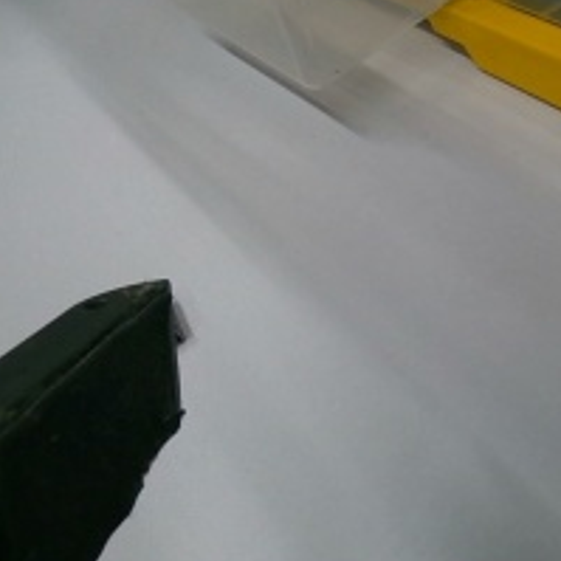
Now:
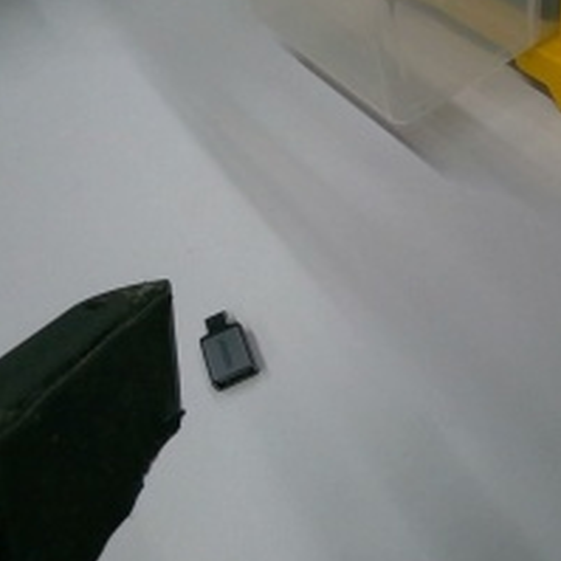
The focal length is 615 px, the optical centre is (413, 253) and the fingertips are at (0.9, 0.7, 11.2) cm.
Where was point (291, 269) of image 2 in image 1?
[227, 251]
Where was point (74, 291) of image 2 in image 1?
[29, 294]
